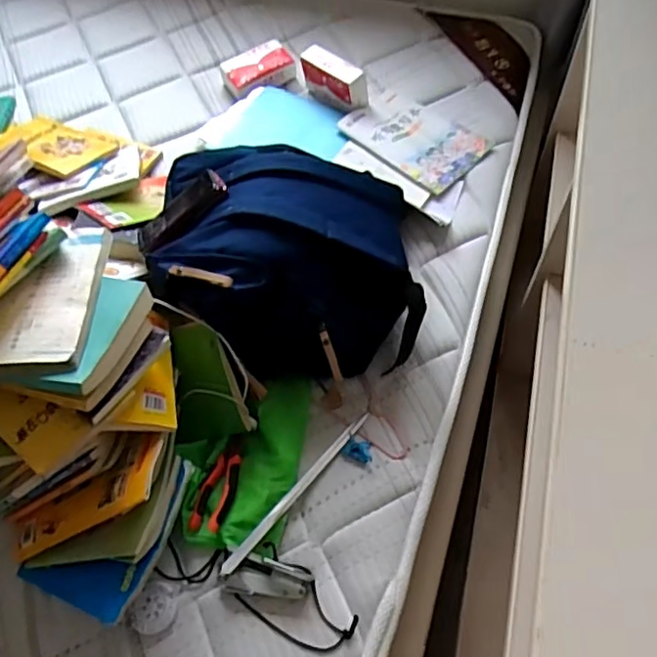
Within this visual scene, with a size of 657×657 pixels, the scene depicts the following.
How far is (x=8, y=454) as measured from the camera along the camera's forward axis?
0.711 m

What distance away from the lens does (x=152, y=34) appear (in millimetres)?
1471

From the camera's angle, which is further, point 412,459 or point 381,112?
point 381,112

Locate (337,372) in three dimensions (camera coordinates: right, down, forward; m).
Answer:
(0.014, 0.065, 0.880)

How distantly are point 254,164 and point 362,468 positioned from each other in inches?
19.83

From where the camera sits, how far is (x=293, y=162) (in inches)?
37.98

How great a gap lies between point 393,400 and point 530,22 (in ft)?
3.194

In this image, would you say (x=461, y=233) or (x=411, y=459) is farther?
(x=461, y=233)

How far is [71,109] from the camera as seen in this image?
1.344 meters

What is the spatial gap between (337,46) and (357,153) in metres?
0.339

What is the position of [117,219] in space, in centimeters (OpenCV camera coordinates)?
(-35.5, -18.4, 100.9)

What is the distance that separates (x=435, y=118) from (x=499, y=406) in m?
0.603

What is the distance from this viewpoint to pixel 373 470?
33.96 inches

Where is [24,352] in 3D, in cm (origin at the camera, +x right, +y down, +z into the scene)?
(-34.9, 2.8, 68.8)

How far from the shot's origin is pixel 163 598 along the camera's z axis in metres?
0.793

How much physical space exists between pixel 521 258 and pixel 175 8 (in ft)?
3.464

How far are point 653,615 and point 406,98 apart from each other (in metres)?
1.065

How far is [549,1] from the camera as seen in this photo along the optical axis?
1339mm

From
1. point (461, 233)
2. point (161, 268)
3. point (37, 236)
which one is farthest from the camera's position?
point (461, 233)

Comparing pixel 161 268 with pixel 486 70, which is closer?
pixel 161 268

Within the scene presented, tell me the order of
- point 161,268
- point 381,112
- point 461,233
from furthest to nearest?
point 381,112, point 461,233, point 161,268

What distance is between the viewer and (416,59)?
132.0cm

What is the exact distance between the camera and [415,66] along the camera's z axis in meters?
1.306
